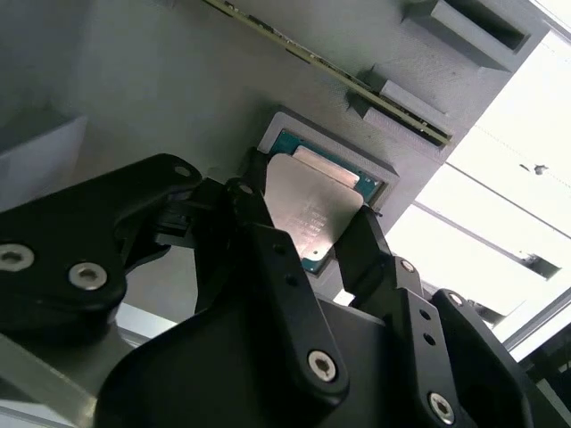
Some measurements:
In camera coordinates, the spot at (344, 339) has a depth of 7.9 cm.
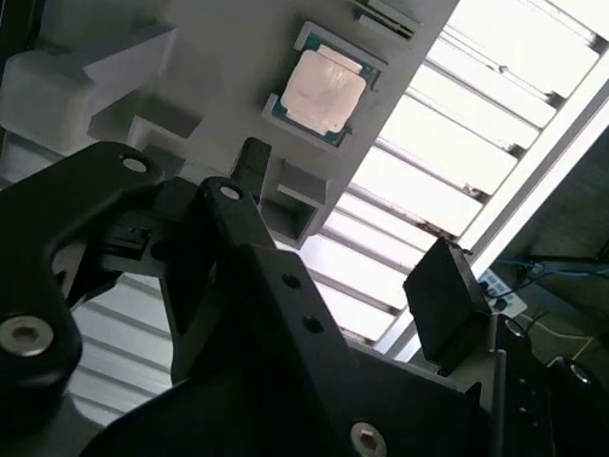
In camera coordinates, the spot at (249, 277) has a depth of 8.4 cm.
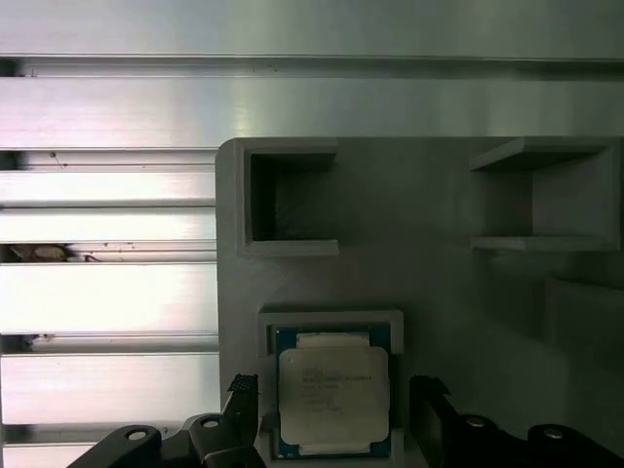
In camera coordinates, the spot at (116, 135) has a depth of 16.5 cm.
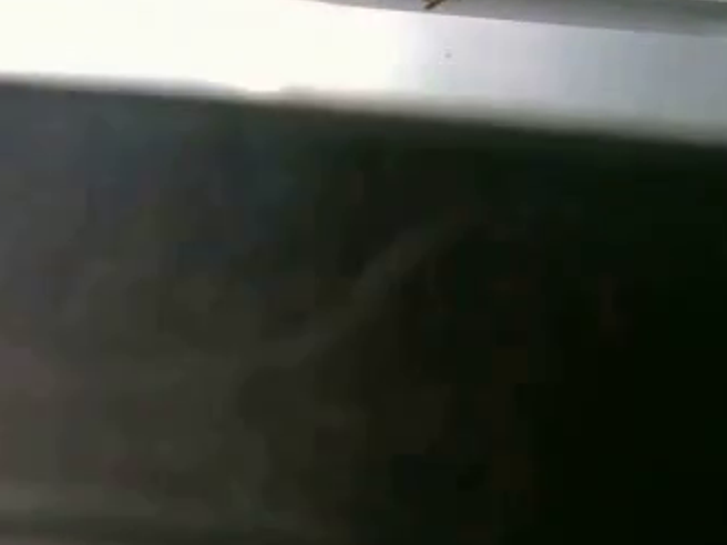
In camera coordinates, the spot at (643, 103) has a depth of 19.2 cm.
